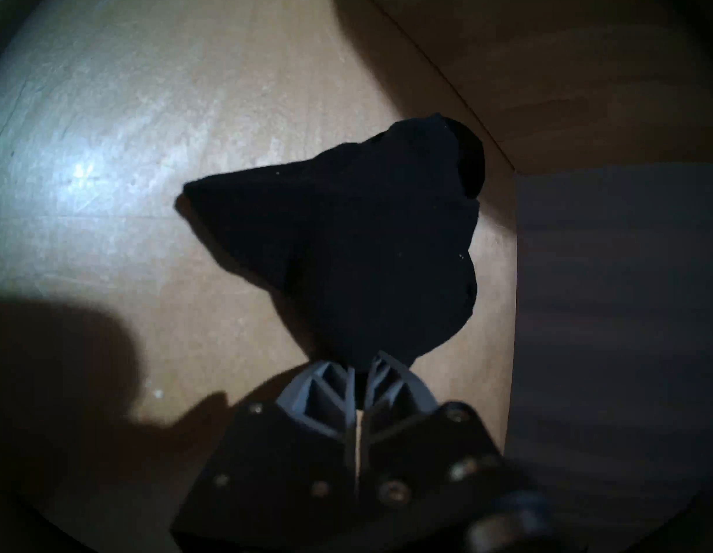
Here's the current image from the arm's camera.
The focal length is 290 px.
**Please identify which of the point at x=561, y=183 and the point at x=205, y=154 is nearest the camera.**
the point at x=205, y=154

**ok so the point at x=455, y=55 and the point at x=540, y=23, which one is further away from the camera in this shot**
the point at x=455, y=55

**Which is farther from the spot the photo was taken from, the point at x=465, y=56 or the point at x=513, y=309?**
the point at x=513, y=309

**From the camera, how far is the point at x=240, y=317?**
8.2 cm

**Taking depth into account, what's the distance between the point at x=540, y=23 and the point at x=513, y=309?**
31.4 cm

